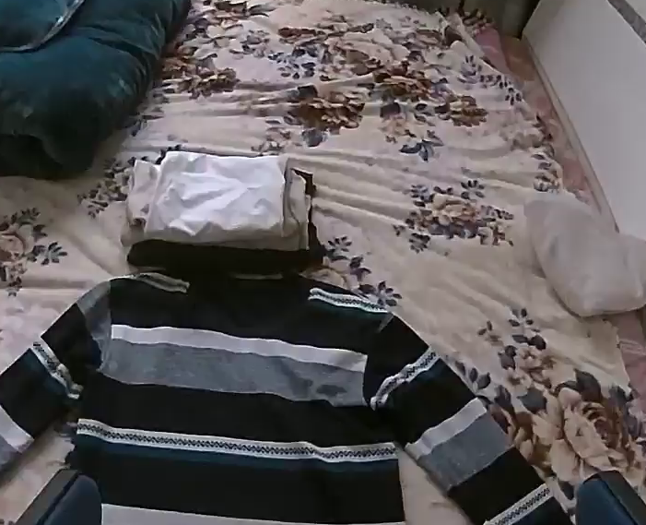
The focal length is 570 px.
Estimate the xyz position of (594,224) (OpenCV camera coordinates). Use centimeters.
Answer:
(53.8, -8.3, 103.4)

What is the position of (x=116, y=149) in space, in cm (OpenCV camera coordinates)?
(-42.2, -23.5, 109.3)

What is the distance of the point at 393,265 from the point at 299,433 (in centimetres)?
34.9

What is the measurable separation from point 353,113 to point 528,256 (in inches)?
19.50

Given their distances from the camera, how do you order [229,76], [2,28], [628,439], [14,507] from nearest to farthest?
[14,507], [628,439], [2,28], [229,76]

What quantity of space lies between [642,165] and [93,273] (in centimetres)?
110.8

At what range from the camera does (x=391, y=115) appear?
4.023 feet

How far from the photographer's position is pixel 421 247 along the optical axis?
99.7 centimetres

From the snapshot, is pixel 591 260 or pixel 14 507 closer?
pixel 14 507

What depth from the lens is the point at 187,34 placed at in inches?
54.31

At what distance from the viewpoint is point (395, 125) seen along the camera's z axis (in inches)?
47.38

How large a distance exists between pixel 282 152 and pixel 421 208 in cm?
29.7

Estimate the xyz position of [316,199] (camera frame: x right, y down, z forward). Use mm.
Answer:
(-12, -117, 1052)

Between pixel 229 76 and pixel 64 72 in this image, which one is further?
pixel 229 76

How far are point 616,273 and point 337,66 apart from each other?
0.80 metres

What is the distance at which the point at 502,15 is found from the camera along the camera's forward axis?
5.750 ft

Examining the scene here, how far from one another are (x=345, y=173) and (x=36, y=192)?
610 mm

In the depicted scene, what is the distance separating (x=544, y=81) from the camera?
1.51m

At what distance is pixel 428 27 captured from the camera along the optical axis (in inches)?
60.85

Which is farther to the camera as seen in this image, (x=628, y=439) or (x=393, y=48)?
(x=393, y=48)

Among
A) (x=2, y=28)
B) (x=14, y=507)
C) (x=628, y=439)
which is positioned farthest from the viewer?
(x=2, y=28)

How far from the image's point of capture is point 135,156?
1.09m

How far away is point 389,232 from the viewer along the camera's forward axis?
1.01 meters
